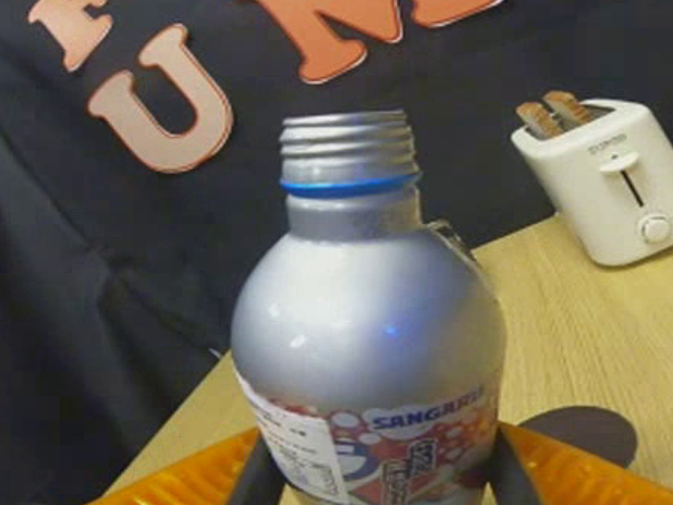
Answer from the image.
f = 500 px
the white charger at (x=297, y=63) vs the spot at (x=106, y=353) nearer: white charger not visible
